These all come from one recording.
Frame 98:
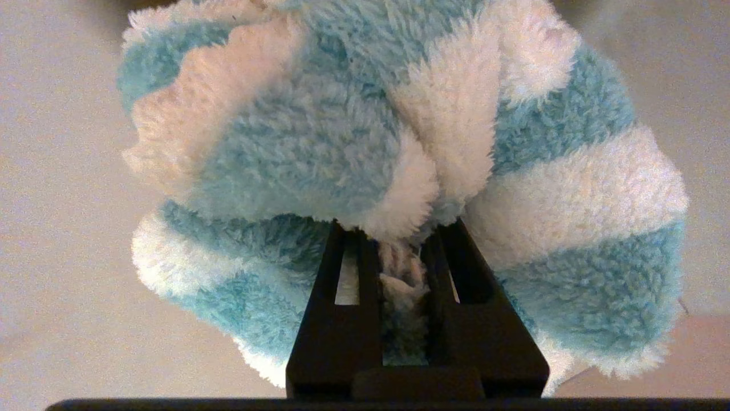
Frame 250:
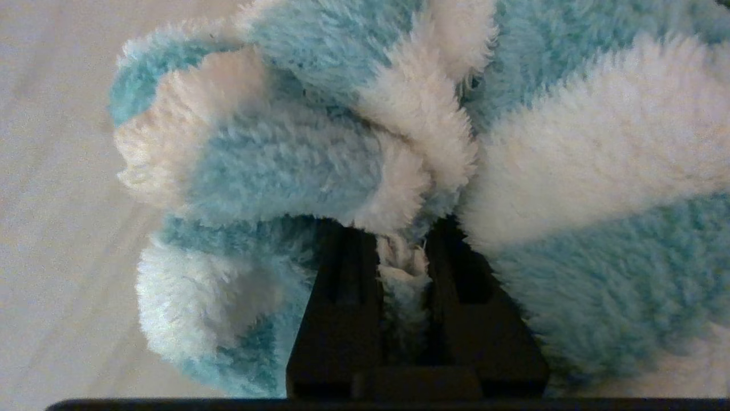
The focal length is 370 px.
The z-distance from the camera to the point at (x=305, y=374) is 2.5 in.
